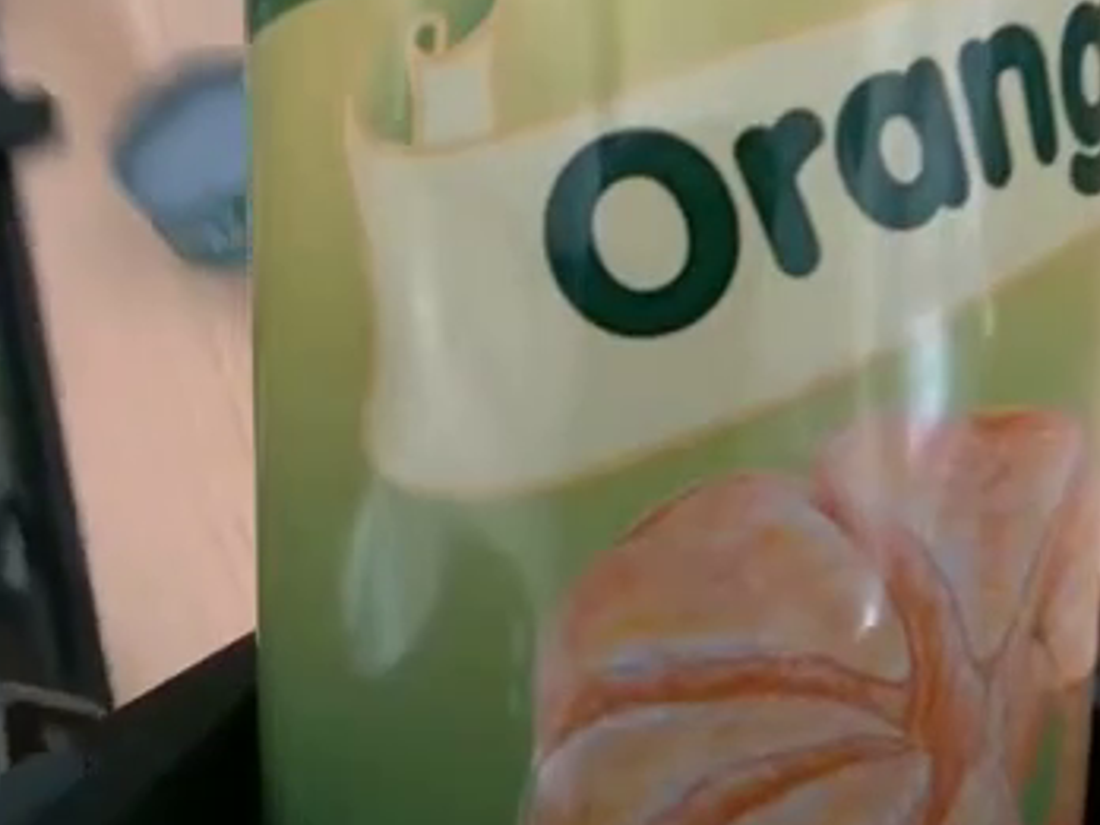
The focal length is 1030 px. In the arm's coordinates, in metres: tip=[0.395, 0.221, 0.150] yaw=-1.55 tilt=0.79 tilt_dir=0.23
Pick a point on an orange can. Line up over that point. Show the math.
Orange can: pixel (687, 463)
Going straight down, the gripper lands at: (648, 643)
Error right in the picture ≈ 0.009 m
Error up in the picture ≈ -0.002 m
Picture right, in the arm's axes = (cos(yaw), sin(yaw)) = (cos(-1.55), sin(-1.55)) = (0.021, -1.000)
Picture up, in the arm's axes = (-sin(yaw), cos(yaw)) = (1.000, 0.021)
Move = error right · picture right + error up · picture up = 0.009 · (0.021, -1.000) + (-0.002) · (1.000, 0.021) = (-0.002, -0.009) m
New position = tip + move = (0.395, 0.221) + (-0.002, -0.009) = (0.393, 0.212) m
Distance to move = √((-0.002)² + (-0.009)²) = 0.009 m
Lined up before moving (within 0.02 m)? 0.009 < 0.02, so yes
